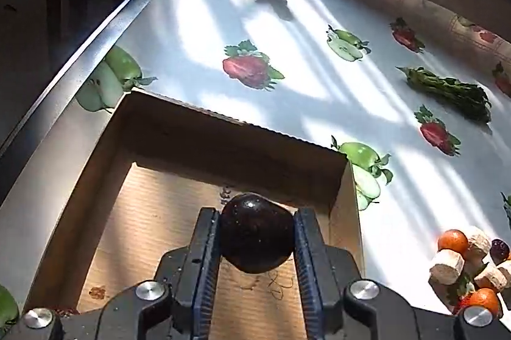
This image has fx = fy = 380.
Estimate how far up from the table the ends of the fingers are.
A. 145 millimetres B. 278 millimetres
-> A
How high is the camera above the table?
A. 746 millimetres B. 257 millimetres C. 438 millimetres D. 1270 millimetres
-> B
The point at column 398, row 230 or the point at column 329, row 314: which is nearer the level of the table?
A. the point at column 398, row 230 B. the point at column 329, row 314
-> A
